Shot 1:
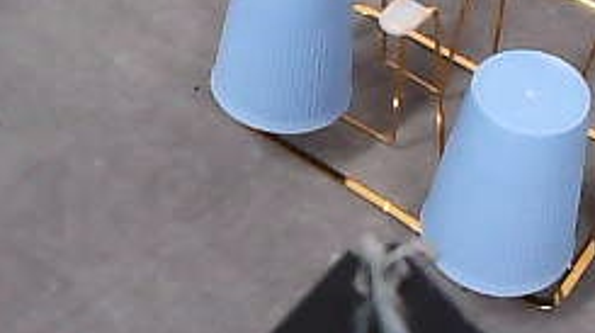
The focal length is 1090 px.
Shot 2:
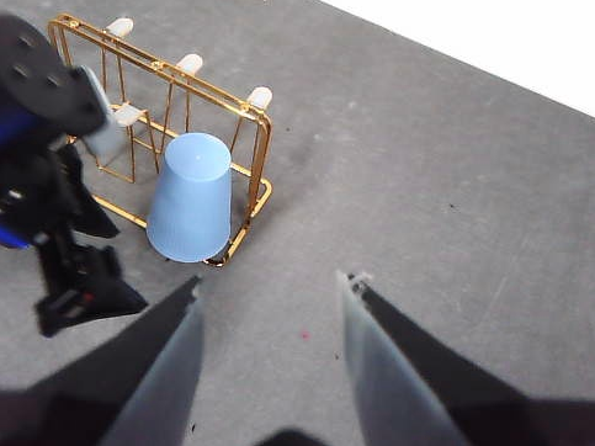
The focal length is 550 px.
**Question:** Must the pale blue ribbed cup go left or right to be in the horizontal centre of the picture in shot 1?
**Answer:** left

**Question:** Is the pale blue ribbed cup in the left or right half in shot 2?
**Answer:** left

